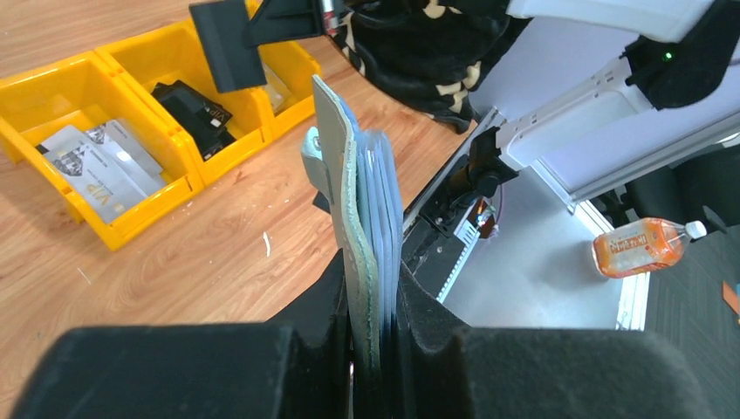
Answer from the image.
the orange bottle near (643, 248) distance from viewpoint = 758 mm
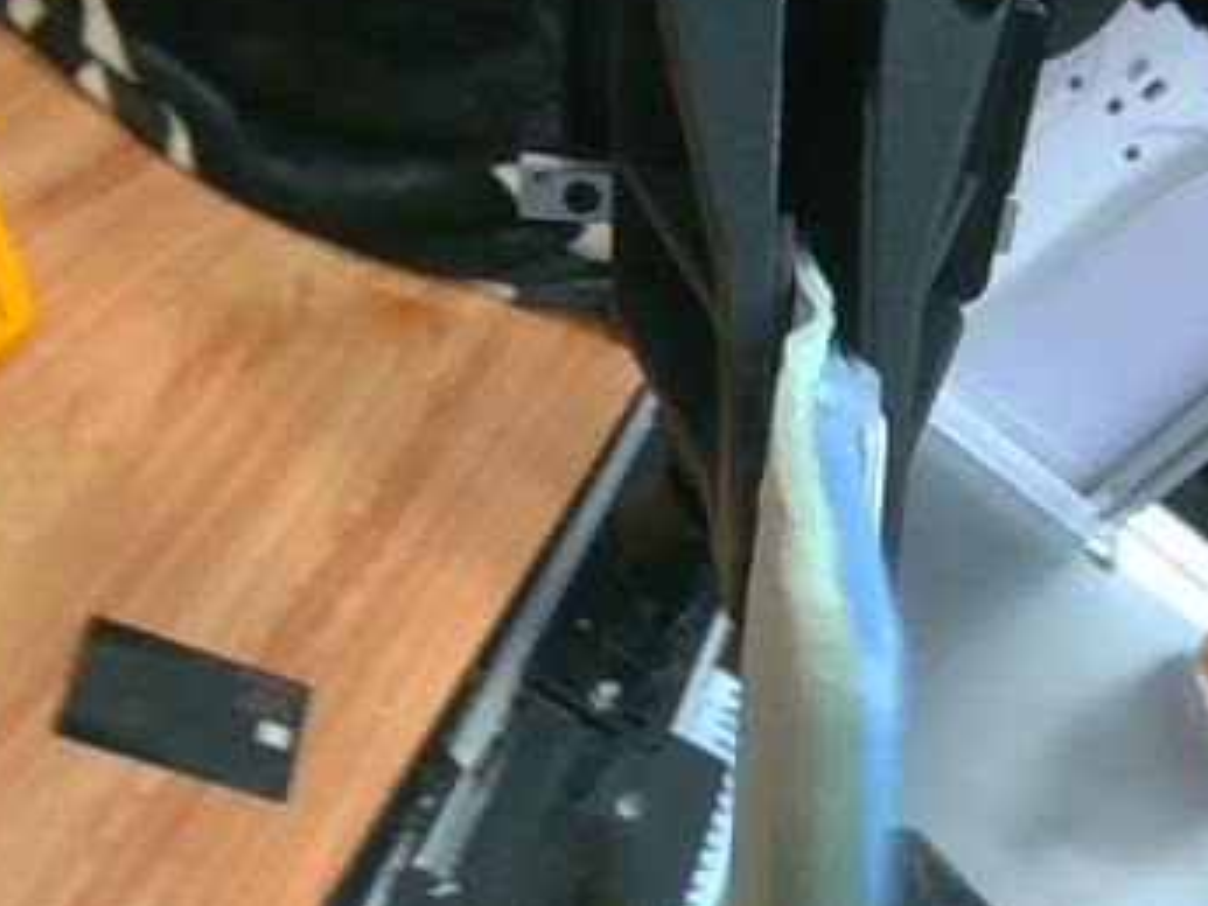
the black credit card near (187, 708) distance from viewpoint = 551 mm
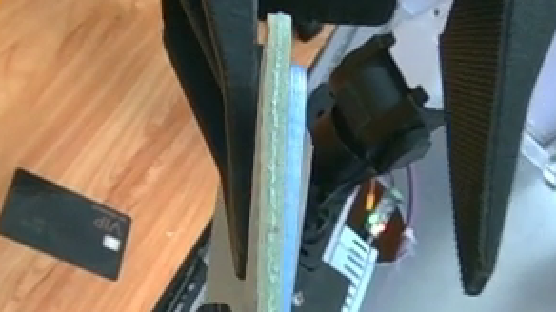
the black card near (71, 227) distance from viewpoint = 542 mm
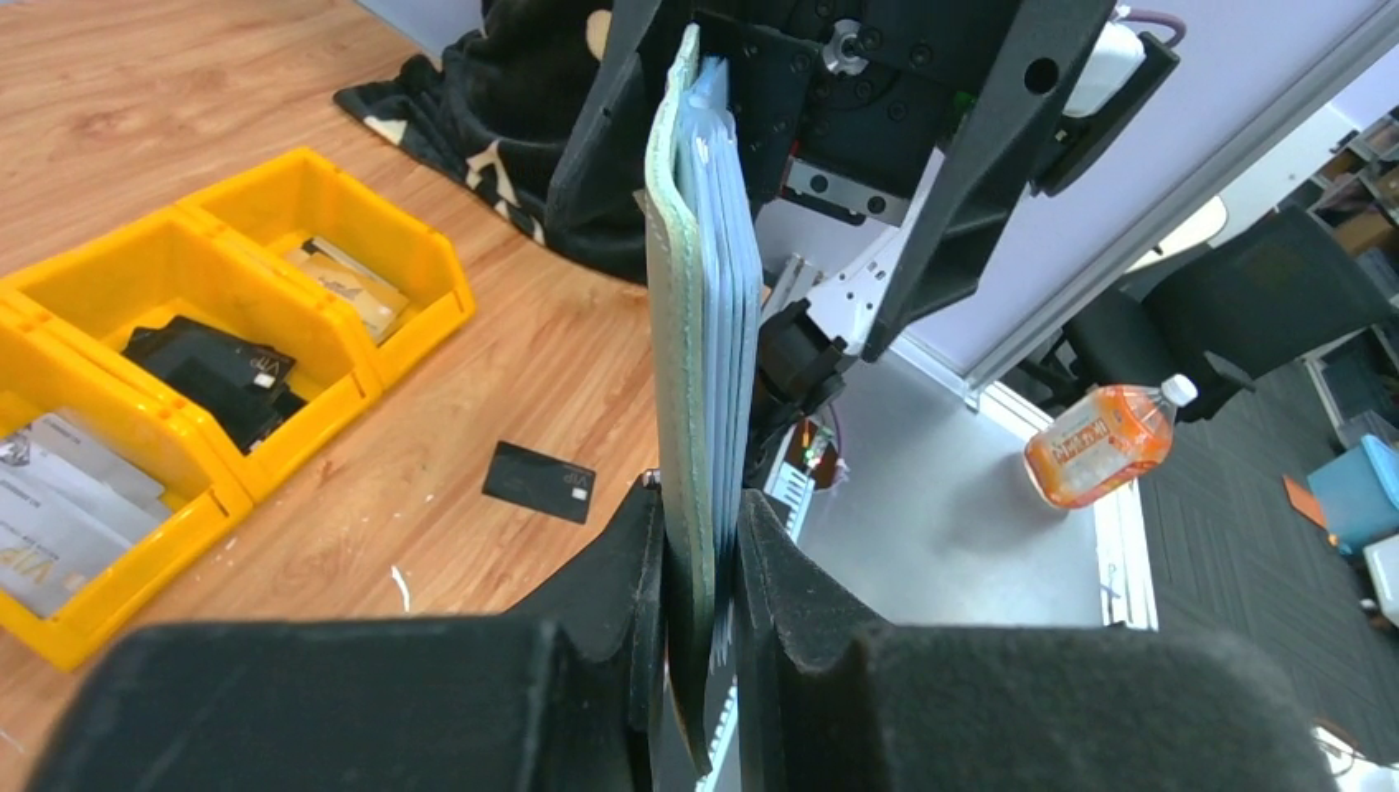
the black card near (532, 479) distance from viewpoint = 574 mm
